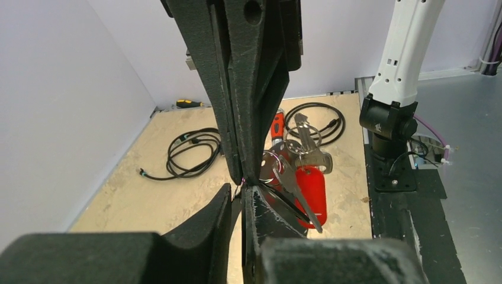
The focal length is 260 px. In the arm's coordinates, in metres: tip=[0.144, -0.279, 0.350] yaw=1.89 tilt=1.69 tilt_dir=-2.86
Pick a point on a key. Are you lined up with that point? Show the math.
Key: at (286, 177)
Spot straight below the gripper: (241, 185)
Offset right in the picture ≈ 0.025 m
Offset up in the picture ≈ 0.010 m
Picture right, in the arm's axes = (cos(yaw), sin(yaw)) = (cos(1.89), sin(1.89)) = (-0.314, 0.949)
Picture up, in the arm's axes = (-sin(yaw), cos(yaw)) = (-0.949, -0.314)
Move = offset right × picture right + offset up × picture up = 0.025 × (-0.314, 0.949) + 0.010 × (-0.949, -0.314) = (-0.017, 0.021) m
New position = tip + move = (0.144, -0.279) + (-0.017, 0.021) = (0.127, -0.258) m
Length of the move = √((-0.017)² + 0.021²) = 0.027 m
Lined up (within 0.02 m)? 0.027 ≥ 0.02, so no
